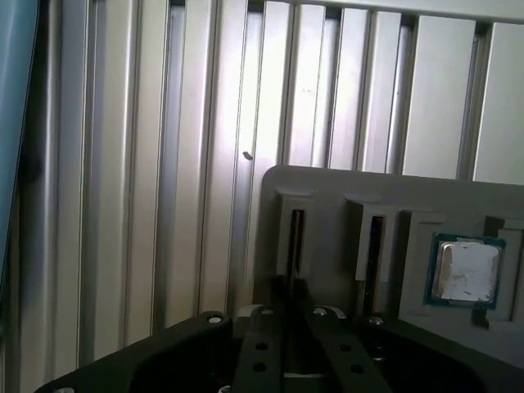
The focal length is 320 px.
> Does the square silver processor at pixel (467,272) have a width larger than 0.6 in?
yes
